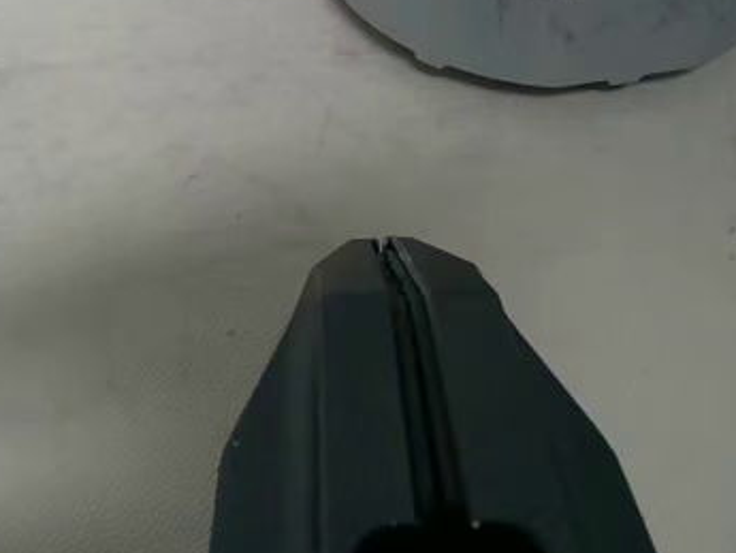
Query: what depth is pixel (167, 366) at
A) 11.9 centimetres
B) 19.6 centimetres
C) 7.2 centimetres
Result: A
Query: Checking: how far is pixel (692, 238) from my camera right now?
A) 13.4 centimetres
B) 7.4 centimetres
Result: A
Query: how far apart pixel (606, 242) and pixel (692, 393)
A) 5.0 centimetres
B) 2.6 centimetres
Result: B
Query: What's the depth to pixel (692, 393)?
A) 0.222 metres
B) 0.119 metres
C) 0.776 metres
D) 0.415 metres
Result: B
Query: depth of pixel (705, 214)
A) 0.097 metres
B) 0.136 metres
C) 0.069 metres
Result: B
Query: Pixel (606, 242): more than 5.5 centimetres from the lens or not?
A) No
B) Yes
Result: B
